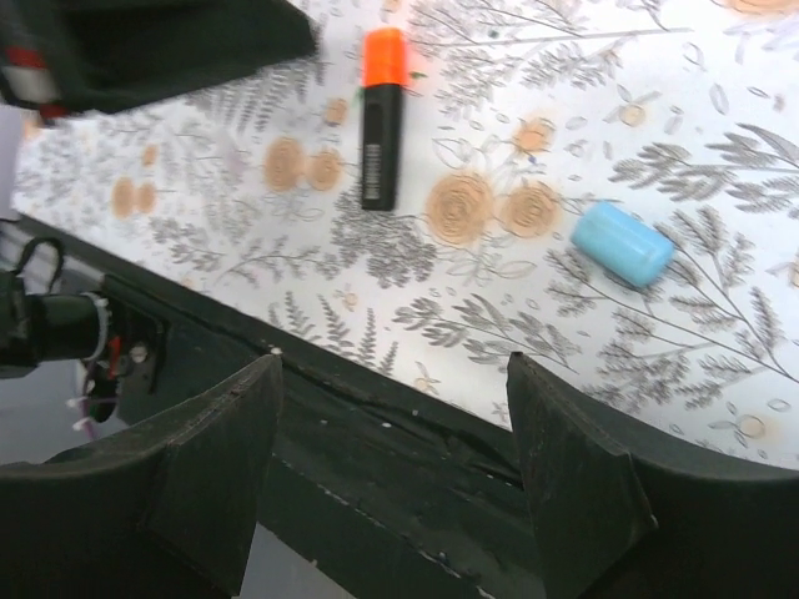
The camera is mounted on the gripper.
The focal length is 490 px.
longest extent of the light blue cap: 1.6 in
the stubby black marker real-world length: 4.2 in
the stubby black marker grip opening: 0.9 in
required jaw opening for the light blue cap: 0.9 in
